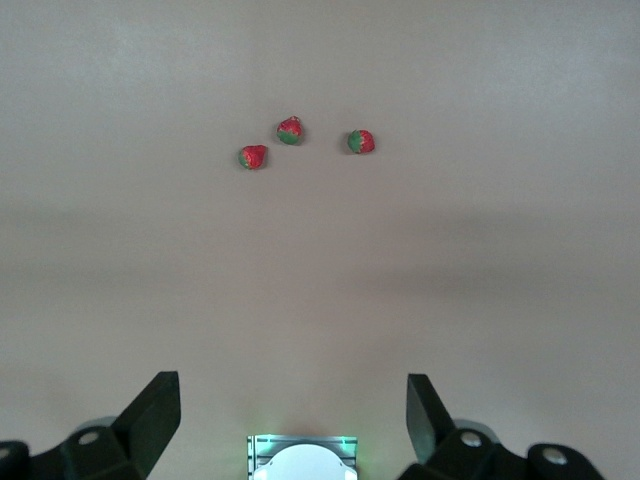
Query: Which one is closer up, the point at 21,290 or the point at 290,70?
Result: The point at 290,70.
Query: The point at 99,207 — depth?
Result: Estimated at 55.0 cm.
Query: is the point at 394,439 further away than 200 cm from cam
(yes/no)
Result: no
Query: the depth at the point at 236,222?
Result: Around 56.1 cm.
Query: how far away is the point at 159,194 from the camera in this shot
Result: The camera is 54.6 cm from the point at 159,194.
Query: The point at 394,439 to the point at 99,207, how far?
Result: I'd say 62.2 cm.
